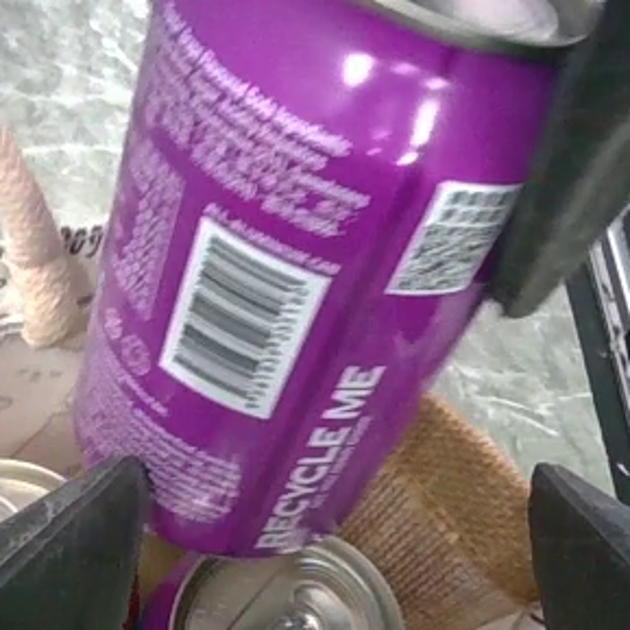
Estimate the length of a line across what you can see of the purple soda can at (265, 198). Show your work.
Physical size ~ 5.5 cm
Endpoints: (125, 145), (483, 282)
Size in the image = sqrt((483 - 125)**2 + (282 - 145)**2) = 383 px
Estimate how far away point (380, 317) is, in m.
0.119
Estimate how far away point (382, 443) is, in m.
0.150
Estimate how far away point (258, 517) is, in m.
0.151
